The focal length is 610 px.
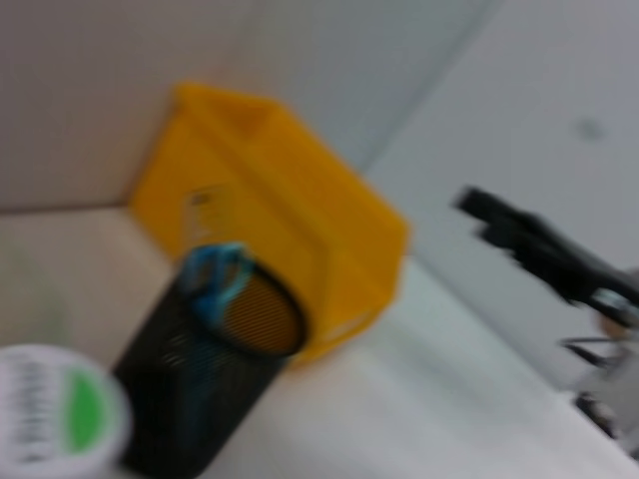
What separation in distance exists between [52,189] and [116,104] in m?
0.08

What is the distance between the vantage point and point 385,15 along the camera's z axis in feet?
2.00

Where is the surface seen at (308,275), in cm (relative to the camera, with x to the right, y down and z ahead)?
(-0.3, 2.4, 42.7)

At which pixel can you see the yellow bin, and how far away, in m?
(279, 219), 0.435 m

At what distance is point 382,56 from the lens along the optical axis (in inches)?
26.22

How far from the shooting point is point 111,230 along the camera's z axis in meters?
0.48

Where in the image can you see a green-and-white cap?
(61,419)

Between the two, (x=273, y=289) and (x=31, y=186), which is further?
(x=31, y=186)

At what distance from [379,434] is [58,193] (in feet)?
1.00

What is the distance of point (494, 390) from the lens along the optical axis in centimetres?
65.0

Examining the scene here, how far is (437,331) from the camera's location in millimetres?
686

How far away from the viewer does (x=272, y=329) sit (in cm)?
35.7

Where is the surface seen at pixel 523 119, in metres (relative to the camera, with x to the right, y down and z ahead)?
(0.262, -0.154, 0.764)

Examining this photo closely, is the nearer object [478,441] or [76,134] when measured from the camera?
[76,134]

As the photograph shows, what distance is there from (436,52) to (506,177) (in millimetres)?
181

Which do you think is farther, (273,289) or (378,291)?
(378,291)

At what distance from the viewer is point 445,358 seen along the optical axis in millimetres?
643

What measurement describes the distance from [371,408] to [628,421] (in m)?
2.03

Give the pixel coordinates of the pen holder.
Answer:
[199,389]

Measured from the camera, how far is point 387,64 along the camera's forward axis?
2.255 feet
